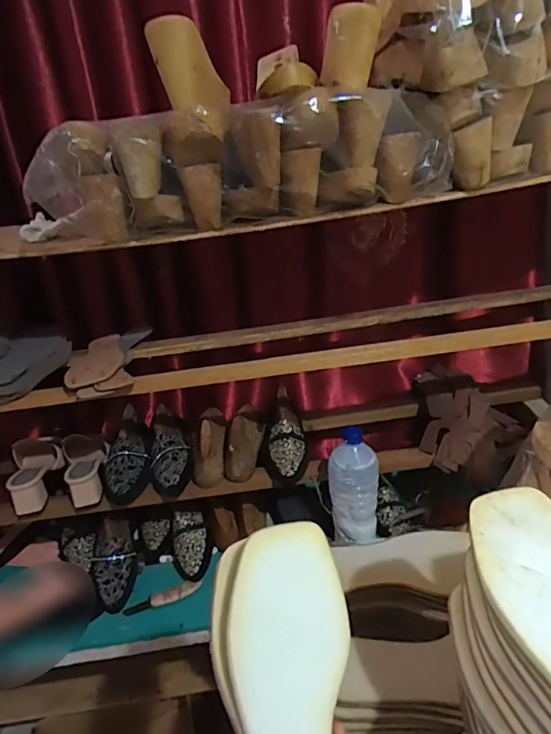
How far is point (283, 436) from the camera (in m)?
0.911
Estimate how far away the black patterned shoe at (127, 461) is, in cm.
94.7
